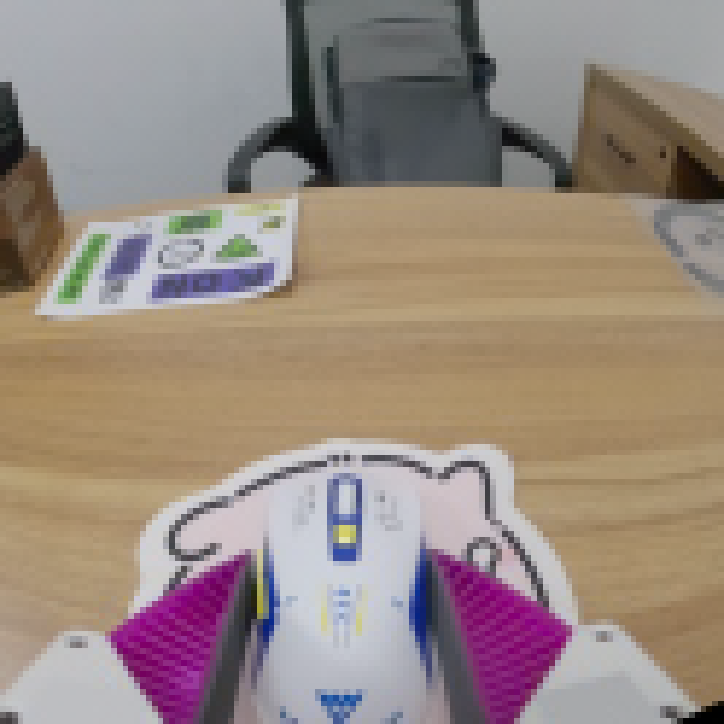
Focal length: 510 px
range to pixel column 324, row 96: 99.0 centimetres.
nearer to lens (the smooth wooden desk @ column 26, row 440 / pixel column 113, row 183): The smooth wooden desk @ column 26, row 440.
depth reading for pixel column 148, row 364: 29.7 centimetres.
